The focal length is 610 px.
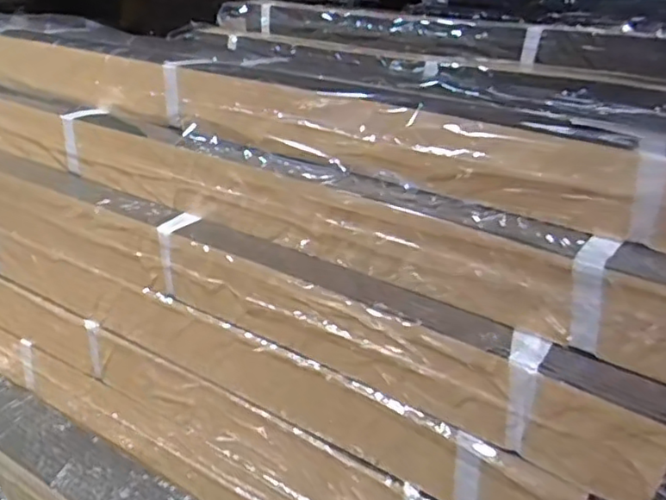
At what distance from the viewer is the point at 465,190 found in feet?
1.786

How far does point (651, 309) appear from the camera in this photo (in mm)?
444

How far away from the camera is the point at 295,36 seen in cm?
127.2

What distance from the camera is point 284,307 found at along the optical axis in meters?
0.521

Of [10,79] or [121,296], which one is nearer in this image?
[121,296]

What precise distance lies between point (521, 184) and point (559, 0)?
175.5 centimetres

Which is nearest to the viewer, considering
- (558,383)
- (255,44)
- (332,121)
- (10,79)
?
(558,383)

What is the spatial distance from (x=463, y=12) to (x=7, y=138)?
5.925ft

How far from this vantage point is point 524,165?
50.0cm

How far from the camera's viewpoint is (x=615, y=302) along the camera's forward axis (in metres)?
0.452

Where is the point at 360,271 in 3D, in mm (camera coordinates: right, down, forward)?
(20, 17, 538)

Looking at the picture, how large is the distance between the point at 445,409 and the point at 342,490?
132mm

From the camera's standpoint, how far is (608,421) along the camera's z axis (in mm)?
426

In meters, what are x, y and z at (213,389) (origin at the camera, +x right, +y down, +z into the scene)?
(-0.118, 0.132, 0.587)

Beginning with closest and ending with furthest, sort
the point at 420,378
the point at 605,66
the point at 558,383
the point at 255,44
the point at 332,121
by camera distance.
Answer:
the point at 558,383, the point at 420,378, the point at 332,121, the point at 605,66, the point at 255,44

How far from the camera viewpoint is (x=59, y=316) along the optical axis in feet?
2.174

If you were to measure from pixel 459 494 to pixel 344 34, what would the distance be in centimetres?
96.2

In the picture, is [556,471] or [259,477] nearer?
[556,471]

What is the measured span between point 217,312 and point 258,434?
4.70 inches

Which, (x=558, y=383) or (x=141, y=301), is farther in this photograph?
(x=141, y=301)

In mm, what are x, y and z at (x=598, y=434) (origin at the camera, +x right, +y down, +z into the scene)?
(163, 114, 433)

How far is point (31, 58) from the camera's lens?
2.348 ft

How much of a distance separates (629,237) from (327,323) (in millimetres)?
232
